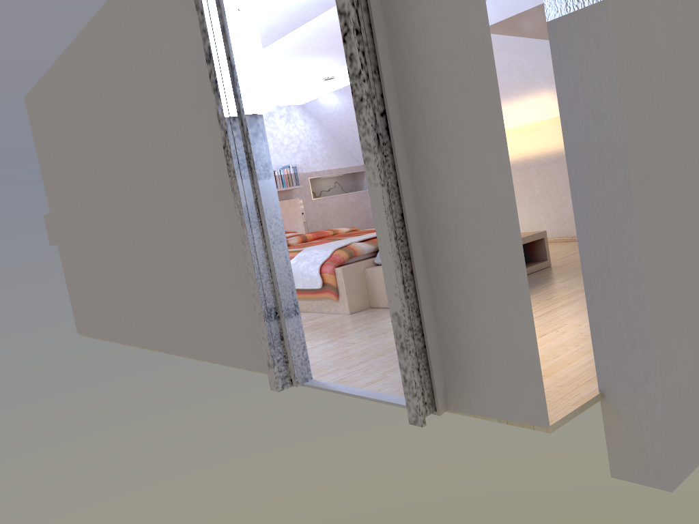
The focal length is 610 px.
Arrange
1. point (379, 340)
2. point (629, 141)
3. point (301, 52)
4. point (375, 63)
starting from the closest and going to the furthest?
point (629, 141)
point (375, 63)
point (379, 340)
point (301, 52)

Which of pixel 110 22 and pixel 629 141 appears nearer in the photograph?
pixel 629 141

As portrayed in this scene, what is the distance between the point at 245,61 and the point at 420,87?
3.56ft

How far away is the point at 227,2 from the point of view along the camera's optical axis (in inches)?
109

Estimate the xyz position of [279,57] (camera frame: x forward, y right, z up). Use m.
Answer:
(6.11, -0.71, 2.06)

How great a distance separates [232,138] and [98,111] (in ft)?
7.20

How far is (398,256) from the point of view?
7.16 ft

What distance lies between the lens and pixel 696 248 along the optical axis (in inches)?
88.4

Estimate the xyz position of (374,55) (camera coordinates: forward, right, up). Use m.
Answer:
(2.15, 0.09, 0.73)

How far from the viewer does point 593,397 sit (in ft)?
7.02

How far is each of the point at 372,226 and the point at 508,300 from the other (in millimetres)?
6795

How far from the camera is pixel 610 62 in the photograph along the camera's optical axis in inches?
75.7

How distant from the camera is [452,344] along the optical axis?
7.24 feet

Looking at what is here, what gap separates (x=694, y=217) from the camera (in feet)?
7.37

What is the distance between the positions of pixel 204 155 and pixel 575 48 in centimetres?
206

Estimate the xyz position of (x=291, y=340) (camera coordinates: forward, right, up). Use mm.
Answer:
(2911, -281, -376)

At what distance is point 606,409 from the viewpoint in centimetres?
218

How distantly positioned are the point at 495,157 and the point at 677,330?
3.02 ft

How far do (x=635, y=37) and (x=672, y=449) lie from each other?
1389 millimetres

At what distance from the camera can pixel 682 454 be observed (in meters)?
2.11

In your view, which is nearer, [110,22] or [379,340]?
[379,340]

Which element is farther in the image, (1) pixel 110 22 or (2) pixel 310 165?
(2) pixel 310 165

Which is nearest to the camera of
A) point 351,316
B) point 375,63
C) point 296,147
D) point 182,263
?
point 375,63
